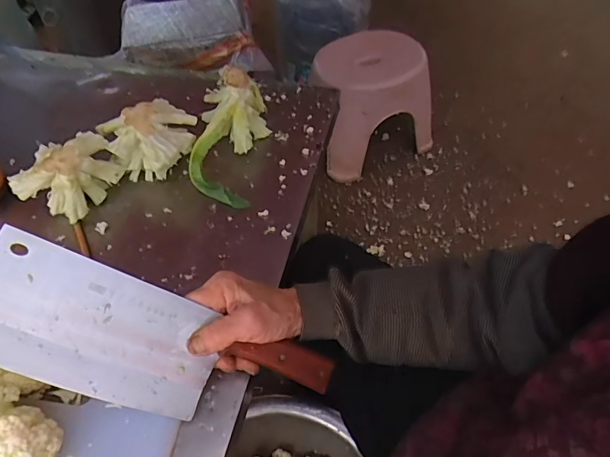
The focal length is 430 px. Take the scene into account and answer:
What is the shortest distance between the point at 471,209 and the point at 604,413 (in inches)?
40.72

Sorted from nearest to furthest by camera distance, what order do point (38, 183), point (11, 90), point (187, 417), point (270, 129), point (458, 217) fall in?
point (187, 417)
point (38, 183)
point (270, 129)
point (11, 90)
point (458, 217)

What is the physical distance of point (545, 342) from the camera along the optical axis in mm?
330

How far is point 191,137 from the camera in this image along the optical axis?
1.854 ft

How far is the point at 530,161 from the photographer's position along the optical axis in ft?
4.211

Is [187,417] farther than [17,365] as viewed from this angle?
Yes

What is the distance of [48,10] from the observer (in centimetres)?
167.7

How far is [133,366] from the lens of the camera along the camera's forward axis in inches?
13.62

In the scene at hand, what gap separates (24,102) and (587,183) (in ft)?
4.539

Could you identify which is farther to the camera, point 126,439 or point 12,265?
point 126,439

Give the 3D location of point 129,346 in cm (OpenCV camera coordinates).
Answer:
(-13.9, 9.4, 34.5)

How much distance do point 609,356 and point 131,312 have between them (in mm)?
329

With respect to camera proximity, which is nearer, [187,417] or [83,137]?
[187,417]

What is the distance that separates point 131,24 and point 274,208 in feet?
3.483

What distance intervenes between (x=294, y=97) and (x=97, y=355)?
47.2 centimetres

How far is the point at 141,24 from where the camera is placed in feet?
4.173

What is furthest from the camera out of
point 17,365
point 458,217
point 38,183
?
point 458,217

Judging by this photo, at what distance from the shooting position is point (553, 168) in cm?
126.5

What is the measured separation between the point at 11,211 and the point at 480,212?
1.070 m

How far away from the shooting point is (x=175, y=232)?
51.0cm

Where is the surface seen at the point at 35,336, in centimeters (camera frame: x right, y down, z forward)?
(-19.7, 7.9, 31.8)

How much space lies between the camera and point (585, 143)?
1362mm

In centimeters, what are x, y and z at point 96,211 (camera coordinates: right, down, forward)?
(-25.9, -2.1, 53.8)
